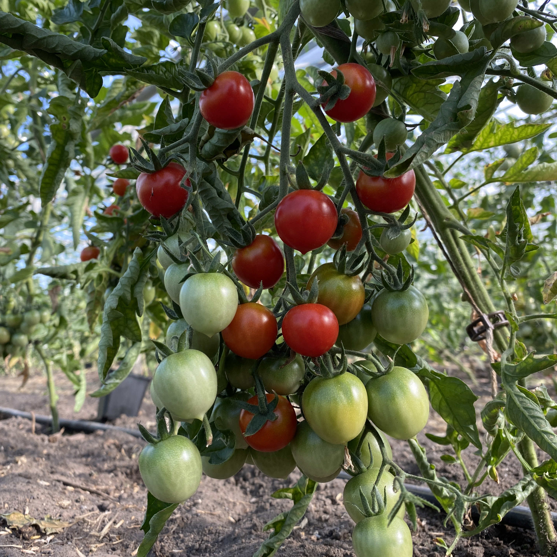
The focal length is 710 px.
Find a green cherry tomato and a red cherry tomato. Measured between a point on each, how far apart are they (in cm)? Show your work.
Green cherry tomato: at (398, 403), depth ≈ 35.2 cm
Red cherry tomato: at (306, 220), depth ≈ 34.5 cm
Difference across the image ≈ 10.2 cm
Depth difference = 35.2 − 34.5 = 0.7 cm
Total distance = √(difference across the image² + depth difference²) = √(10.2² + 0.7²) = 10.2 cm
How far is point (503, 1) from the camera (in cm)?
33.0
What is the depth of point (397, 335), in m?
0.359
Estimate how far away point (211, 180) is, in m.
0.402
